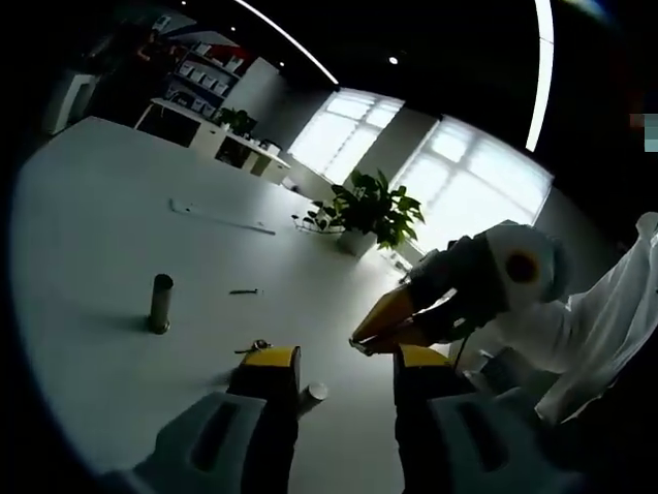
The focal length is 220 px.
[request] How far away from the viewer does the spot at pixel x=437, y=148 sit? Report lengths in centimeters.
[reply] 244.0 cm
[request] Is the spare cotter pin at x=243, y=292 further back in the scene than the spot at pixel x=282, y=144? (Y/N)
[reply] N
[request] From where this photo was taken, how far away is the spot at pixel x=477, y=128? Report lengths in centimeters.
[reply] 203.6 cm
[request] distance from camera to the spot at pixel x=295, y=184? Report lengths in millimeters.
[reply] 3757 mm
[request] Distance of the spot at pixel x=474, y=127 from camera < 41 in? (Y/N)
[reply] N
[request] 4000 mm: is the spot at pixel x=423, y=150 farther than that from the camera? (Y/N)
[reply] N
